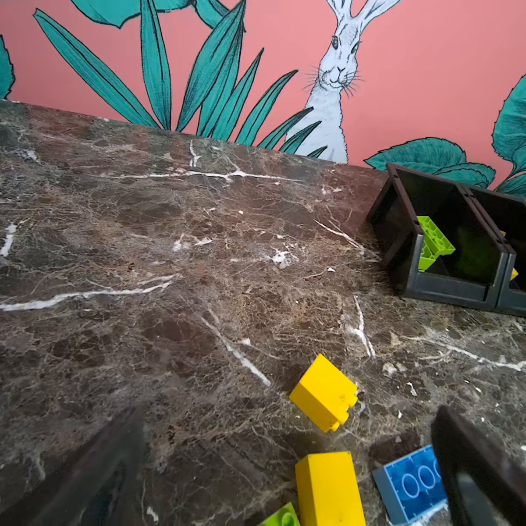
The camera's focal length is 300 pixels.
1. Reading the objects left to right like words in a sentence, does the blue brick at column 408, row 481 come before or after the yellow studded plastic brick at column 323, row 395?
after
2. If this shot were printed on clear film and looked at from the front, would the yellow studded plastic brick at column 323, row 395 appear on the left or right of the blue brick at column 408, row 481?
left
